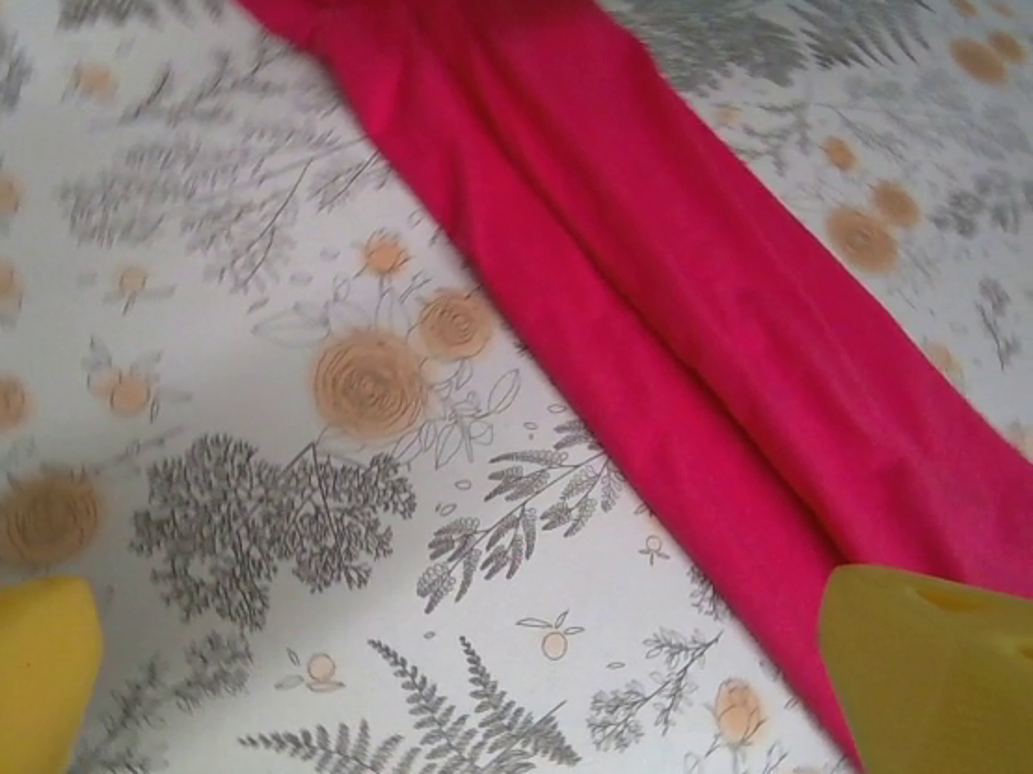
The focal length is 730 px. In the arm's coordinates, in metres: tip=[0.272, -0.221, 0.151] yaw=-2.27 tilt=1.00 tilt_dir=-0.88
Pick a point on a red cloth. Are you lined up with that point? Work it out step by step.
Red cloth: pixel (775, 413)
Going straight down, the gripper lands at: (335, 686)
Offset right in the picture ≈ 0.156 m
Offset up in the picture ≈ 0.092 m
Picture right, in the arm's axes = (cos(yaw), sin(yaw)) = (cos(-2.27), sin(-2.27)) = (-0.644, -0.765)
Picture up, in the arm's axes = (-sin(yaw), cos(yaw)) = (0.765, -0.644)
Move = offset right · picture right + offset up · picture up = 0.156 · (-0.644, -0.765) + 0.092 · (0.765, -0.644) = (-0.030, -0.179) m
Target = tip + move = (0.272, -0.221) + (-0.030, -0.179) = (0.242, -0.400) m
Distance to move = √((-0.030)² + (-0.179)²) = 0.181 m
Lined up (within 0.02 m)? 0.181 ≥ 0.02, so no
